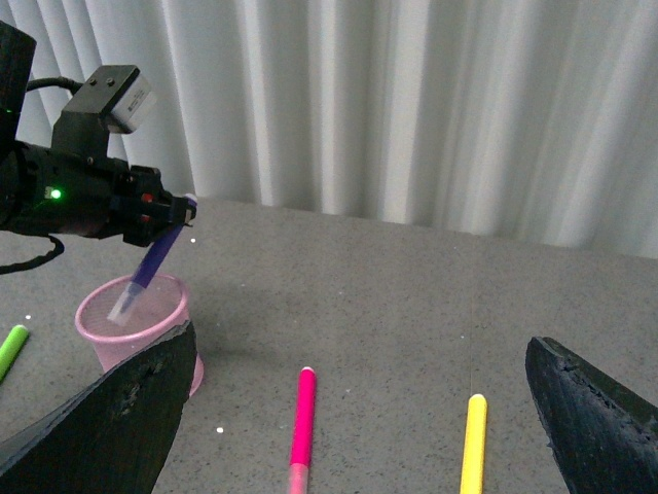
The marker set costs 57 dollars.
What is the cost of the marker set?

57 dollars

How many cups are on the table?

One cup

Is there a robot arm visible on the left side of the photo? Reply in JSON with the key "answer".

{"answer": "yes"}

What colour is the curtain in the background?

The curtain is a light grey.

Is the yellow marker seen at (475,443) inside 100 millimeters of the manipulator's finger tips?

no

